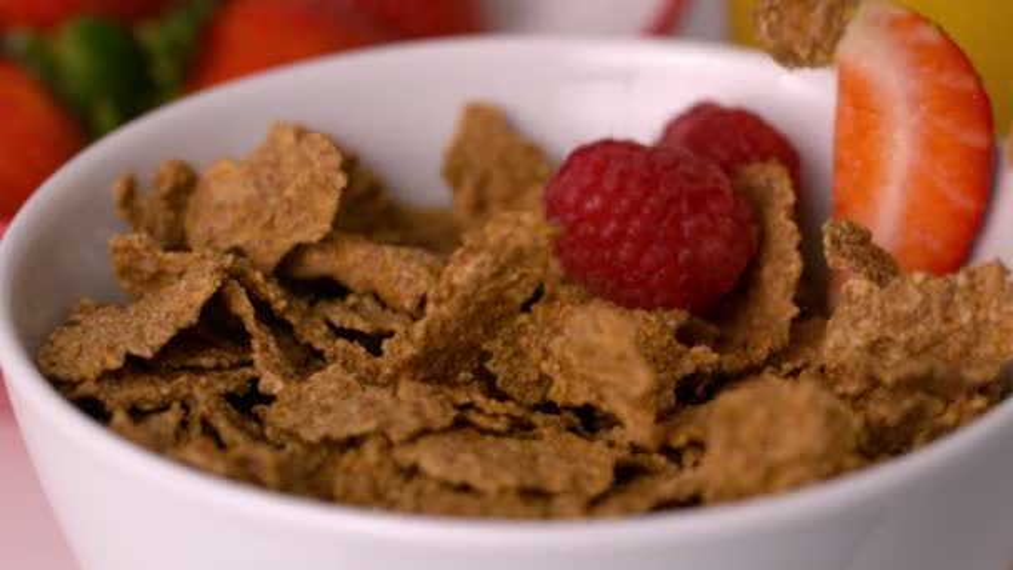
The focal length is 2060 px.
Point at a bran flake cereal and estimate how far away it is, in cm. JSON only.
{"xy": [765, 274], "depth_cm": 21.3}
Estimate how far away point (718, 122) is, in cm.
22.5
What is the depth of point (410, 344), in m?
0.192
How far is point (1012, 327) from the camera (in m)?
0.188
